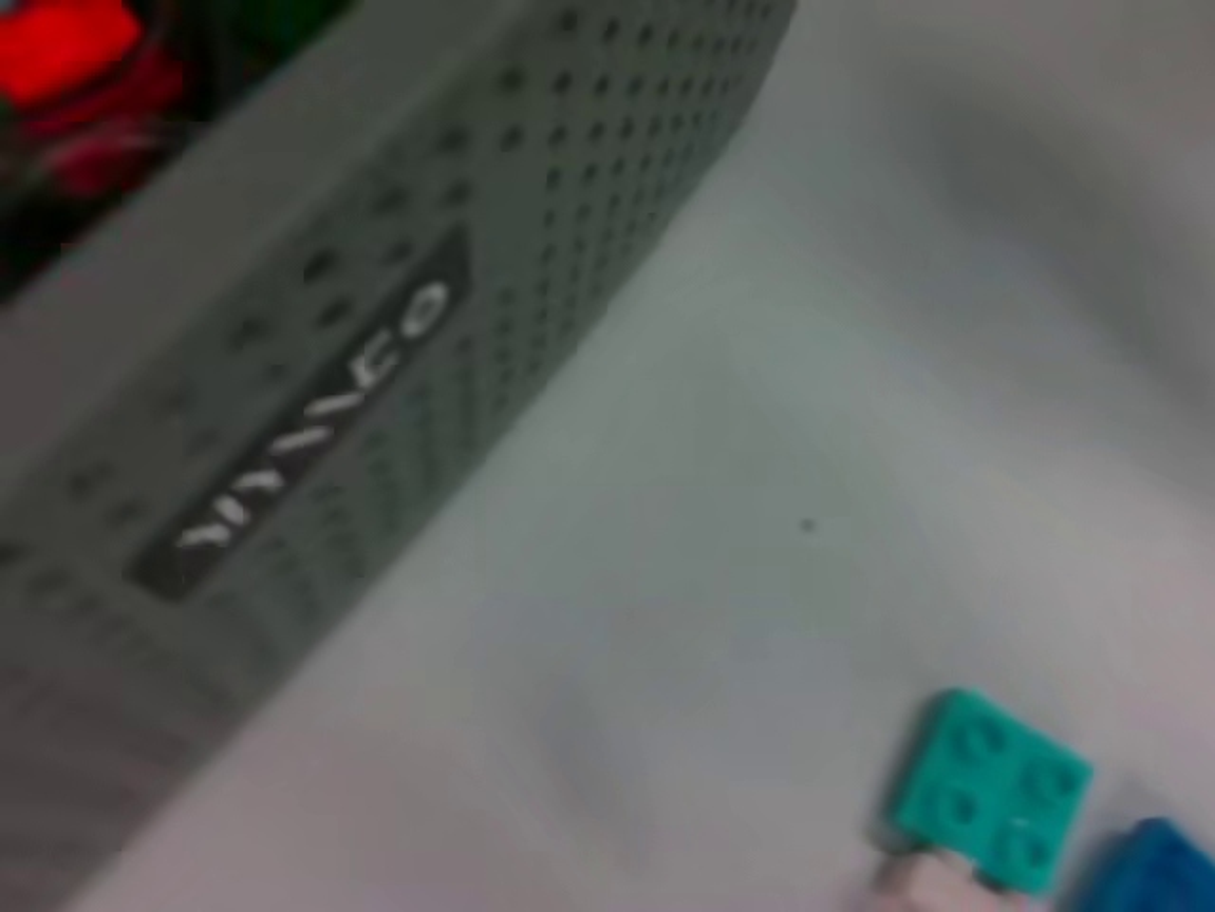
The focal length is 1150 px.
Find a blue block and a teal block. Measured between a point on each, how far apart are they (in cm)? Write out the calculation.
Blue block: at (1158, 873), depth ≈ 23.0 cm
Teal block: at (993, 793), depth ≈ 22.9 cm
Difference across the image ≈ 3.7 cm
Depth difference = 23.0 − 22.9 = 0.1 cm
Distance = √(difference across the image² + depth difference²) = √(3.7² + 0.1²) = 3.7 cm
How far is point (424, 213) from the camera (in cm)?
12.8
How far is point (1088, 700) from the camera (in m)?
0.25
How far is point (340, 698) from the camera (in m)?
0.23
